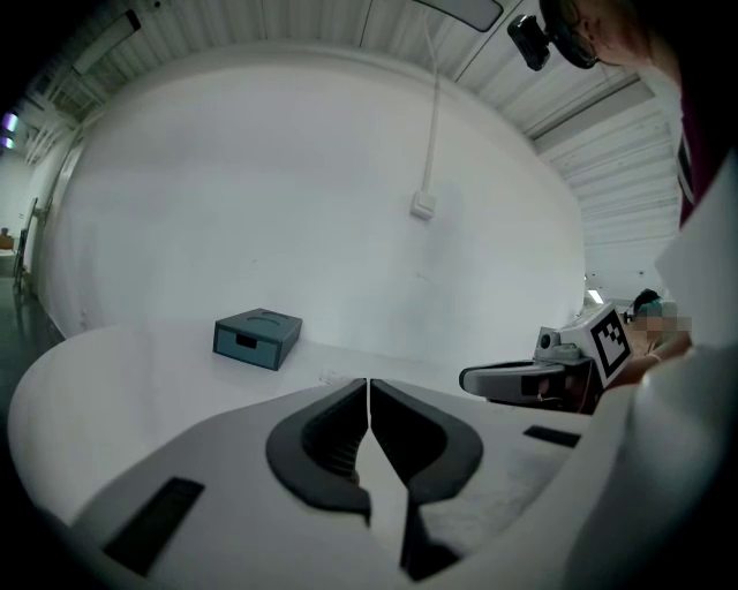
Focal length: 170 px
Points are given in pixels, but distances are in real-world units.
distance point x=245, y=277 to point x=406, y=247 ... 57.0 centimetres.
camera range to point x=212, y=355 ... 27.6 centimetres.
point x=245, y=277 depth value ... 50.3 centimetres.
